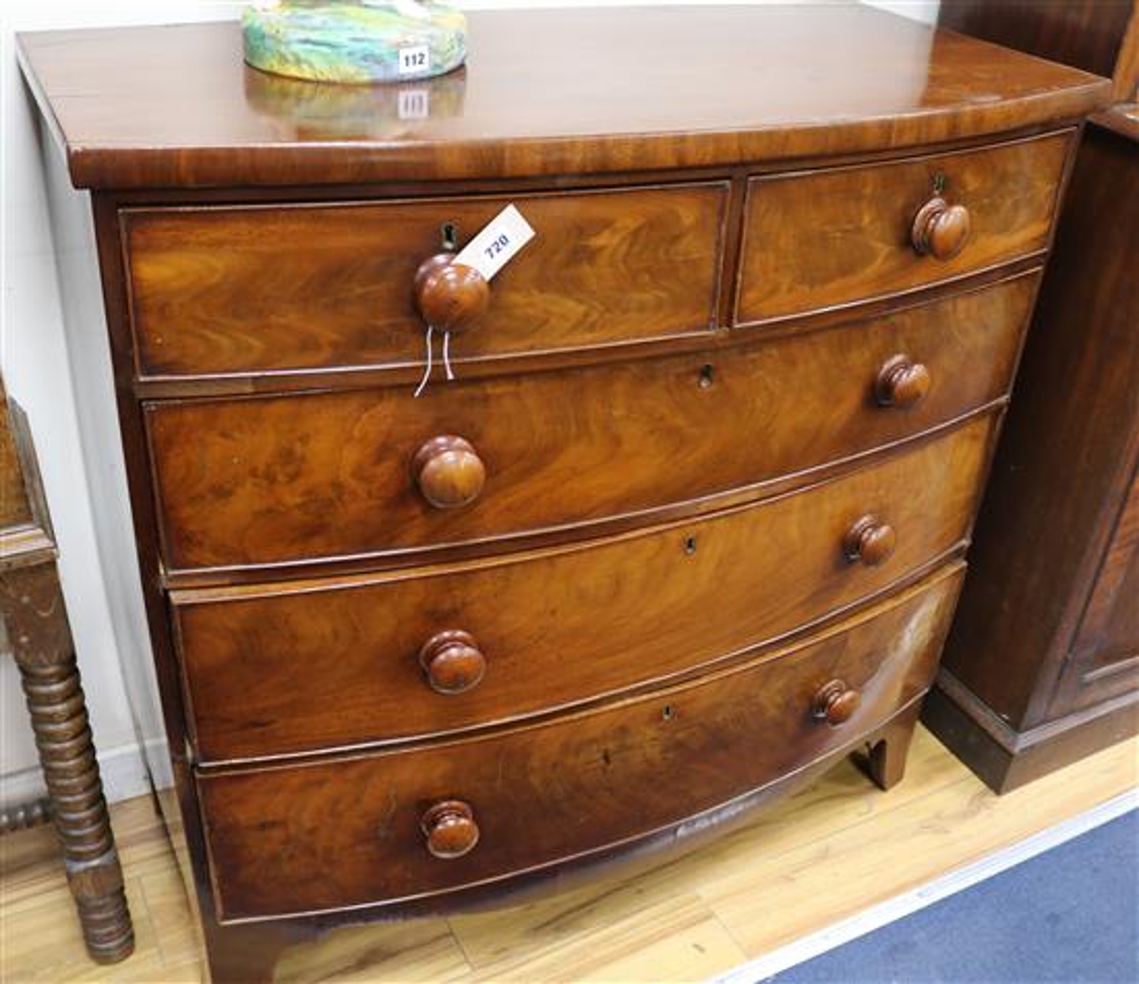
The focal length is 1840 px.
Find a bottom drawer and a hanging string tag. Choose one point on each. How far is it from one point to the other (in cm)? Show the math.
Bottom drawer: at (560, 775), depth ≈ 177.2 cm
Hanging string tag: at (464, 282), depth ≈ 140.2 cm
Difference in the image plane ≈ 43.8 cm
Depth difference = 177.2 - 140.2 = 37.0 cm
Straight-line distance = sqrt(difference in the image plane^2 + depth difference^2) = sqrt(43.8^2 + 37.0^2) = 57.3 cm
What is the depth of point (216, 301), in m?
1.388
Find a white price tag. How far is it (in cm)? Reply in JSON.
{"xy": [498, 243], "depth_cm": 142.4}
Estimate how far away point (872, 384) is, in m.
1.721
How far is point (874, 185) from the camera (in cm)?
157.3
